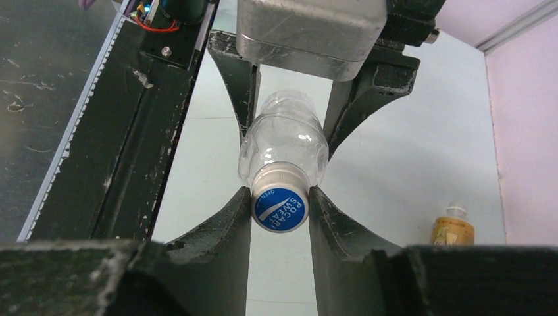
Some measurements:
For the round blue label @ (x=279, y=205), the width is 0.023 m.
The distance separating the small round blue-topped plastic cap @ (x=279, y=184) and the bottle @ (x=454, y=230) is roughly 0.485 m.
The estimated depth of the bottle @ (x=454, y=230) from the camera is 0.493 m.
